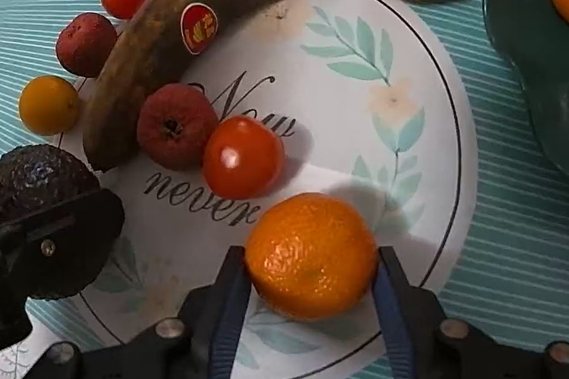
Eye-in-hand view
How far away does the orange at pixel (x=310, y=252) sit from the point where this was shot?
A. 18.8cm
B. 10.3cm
B
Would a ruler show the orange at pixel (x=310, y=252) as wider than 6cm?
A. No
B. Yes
A
